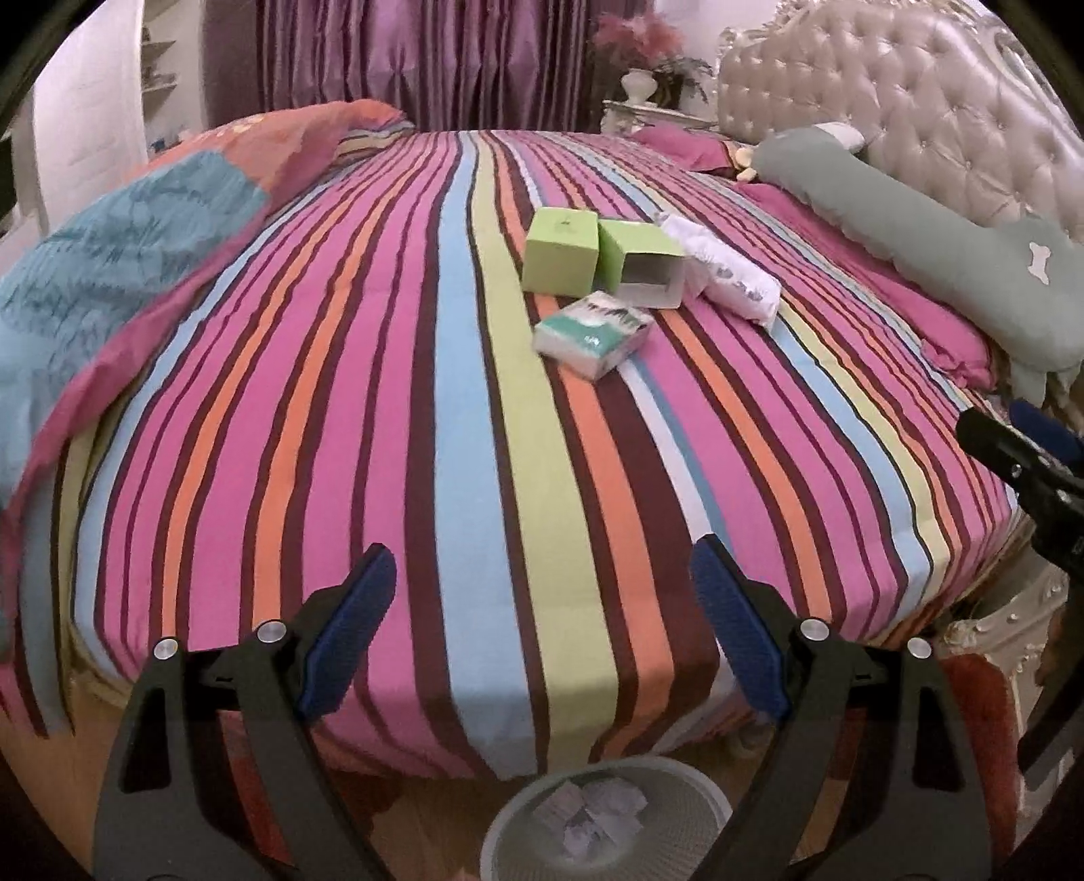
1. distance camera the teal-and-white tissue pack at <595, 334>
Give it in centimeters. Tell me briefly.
The teal-and-white tissue pack at <595, 334> sits 25.2 cm from the camera.
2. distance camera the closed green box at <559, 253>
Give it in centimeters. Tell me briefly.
The closed green box at <559, 253> sits 29.5 cm from the camera.
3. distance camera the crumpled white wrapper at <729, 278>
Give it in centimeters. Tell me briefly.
The crumpled white wrapper at <729, 278> sits 30.3 cm from the camera.
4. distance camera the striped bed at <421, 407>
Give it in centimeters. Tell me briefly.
The striped bed at <421, 407> sits 23.0 cm from the camera.
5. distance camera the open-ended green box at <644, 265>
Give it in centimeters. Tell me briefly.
The open-ended green box at <644, 265> sits 29.9 cm from the camera.
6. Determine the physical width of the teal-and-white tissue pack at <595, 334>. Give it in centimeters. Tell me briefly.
The true width of the teal-and-white tissue pack at <595, 334> is 5.5 cm.
